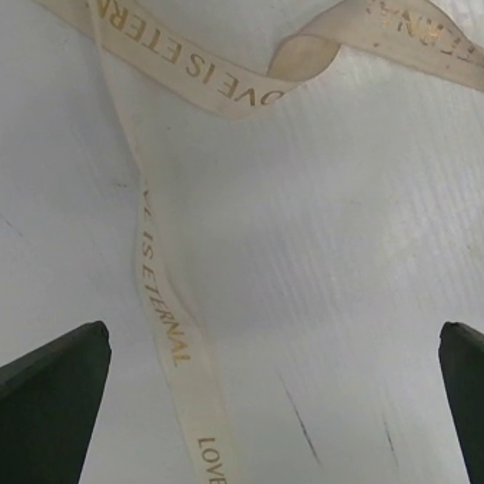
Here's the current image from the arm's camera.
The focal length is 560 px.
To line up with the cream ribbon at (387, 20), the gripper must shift right.
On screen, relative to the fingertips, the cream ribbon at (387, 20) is higher.
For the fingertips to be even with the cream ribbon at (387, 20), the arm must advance 13 cm.
